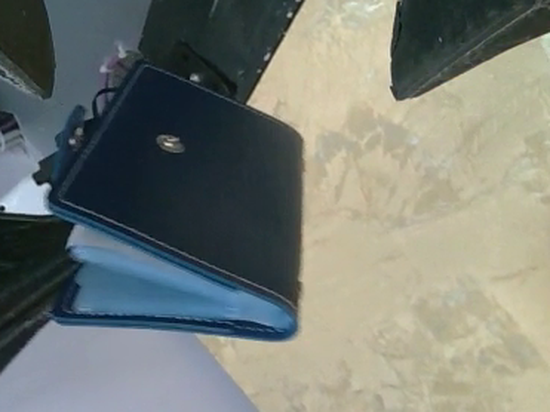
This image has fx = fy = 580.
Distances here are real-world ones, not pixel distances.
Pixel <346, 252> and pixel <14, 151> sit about 54 centimetres from each other.
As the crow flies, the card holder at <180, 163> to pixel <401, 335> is 38 centimetres.
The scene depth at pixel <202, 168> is 19 centimetres.
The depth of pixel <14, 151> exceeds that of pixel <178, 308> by 63 centimetres.
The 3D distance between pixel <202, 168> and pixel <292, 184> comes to 3 centimetres.
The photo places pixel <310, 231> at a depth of 52 centimetres.
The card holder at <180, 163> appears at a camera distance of 19 centimetres.
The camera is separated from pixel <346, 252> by 51 centimetres.
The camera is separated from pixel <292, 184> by 19 centimetres.
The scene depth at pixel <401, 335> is 51 centimetres.
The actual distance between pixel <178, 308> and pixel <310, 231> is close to 36 centimetres.
